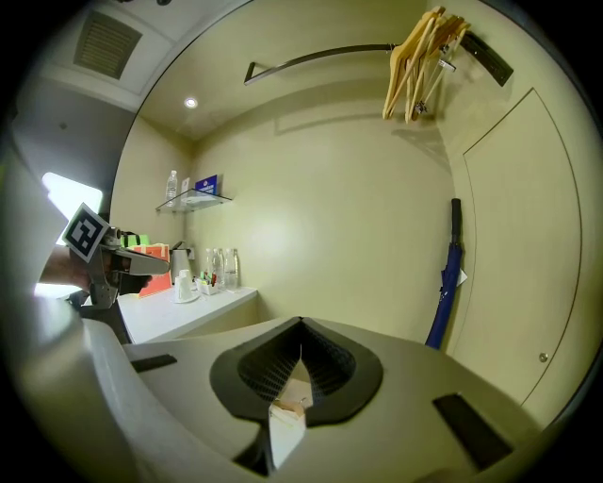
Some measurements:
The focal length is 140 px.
(1) I'd like to know the distance between point x=179, y=237 and point x=231, y=307. [centimeters]
Solution: 80.7 cm
(2) I'd like to know the distance between point x=369, y=323 and point x=353, y=222. [centimeters]
Solution: 43.0 cm
(3) I'd like to know the distance between point x=435, y=250 and point x=345, y=254. [centimeters]
Solution: 36.7 cm
(4) point x=179, y=237 or point x=345, y=254 nearer to camera
Solution: point x=345, y=254
(5) Point x=435, y=250 closer than point x=369, y=323?
Solution: yes
(6) What's the depth to point x=353, y=222, in centimeters?
Solution: 54.2 cm
(7) How much distance separates the camera from point x=231, y=307, in centimeters?
Solution: 54.1 cm
